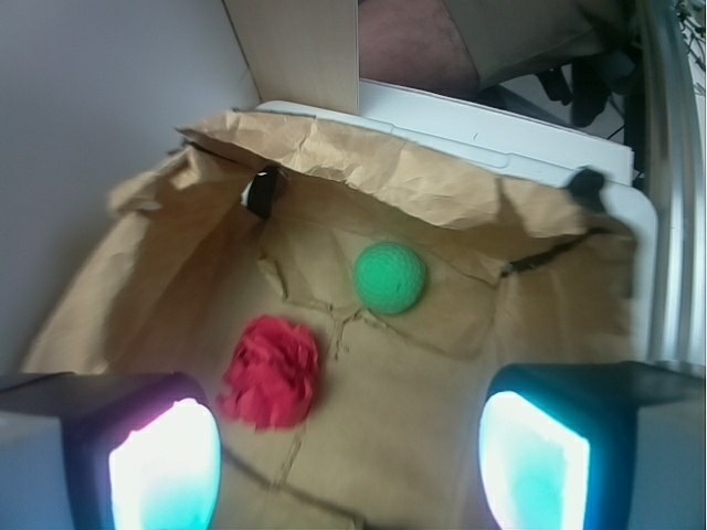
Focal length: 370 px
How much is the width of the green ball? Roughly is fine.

Something like 0.04 m.

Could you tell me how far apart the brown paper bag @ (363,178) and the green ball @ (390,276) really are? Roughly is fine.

Looks like 0.08 m.

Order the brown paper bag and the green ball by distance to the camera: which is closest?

The brown paper bag sits closer.

